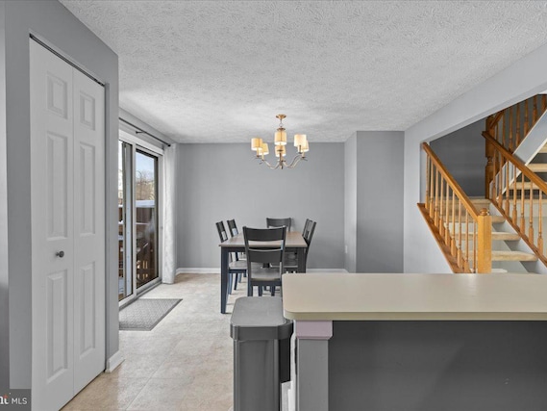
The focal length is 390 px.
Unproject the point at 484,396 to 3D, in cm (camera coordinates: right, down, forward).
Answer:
(81, 73, 149)

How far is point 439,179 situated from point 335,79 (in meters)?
2.48

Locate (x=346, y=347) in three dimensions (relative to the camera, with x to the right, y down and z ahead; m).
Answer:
(0.28, 0.55, 1.49)

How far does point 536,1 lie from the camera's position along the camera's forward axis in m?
2.02

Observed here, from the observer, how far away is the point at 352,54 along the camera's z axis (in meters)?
2.75

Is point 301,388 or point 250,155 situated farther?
point 250,155

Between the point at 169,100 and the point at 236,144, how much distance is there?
265 centimetres

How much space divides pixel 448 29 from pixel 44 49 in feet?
7.50

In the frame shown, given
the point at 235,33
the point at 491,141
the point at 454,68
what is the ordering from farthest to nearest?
the point at 491,141
the point at 454,68
the point at 235,33

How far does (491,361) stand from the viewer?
148cm

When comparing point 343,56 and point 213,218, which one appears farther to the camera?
point 213,218

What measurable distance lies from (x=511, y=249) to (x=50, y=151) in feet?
14.3

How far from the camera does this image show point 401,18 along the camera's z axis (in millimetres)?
2225

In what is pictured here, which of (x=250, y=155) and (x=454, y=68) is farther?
(x=250, y=155)

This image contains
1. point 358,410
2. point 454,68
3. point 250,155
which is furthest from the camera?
point 250,155

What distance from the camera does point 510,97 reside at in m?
2.92

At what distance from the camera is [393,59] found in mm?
2851

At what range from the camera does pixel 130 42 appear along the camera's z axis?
8.38 ft

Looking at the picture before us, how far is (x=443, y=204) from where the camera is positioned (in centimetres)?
481

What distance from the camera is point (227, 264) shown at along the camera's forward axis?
4174 mm

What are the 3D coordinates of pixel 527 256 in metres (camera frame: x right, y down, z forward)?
(2.45, 0.49, 3.74)

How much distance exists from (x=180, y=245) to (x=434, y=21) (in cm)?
532

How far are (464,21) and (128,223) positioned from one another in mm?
4060
